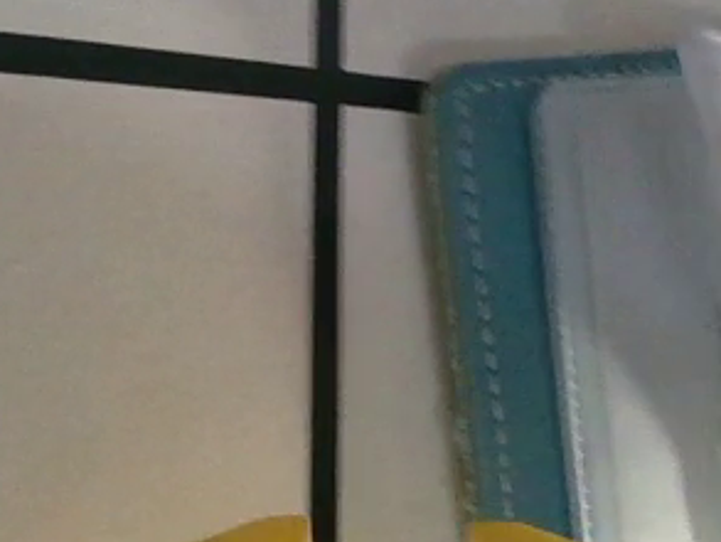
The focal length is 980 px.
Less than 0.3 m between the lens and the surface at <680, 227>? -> yes
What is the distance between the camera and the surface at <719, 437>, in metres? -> 0.129 m
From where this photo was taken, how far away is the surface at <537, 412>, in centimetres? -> 11.8 cm
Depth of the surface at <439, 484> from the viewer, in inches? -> 4.6 in
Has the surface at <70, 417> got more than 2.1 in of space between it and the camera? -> yes
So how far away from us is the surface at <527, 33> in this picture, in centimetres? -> 12.3 cm
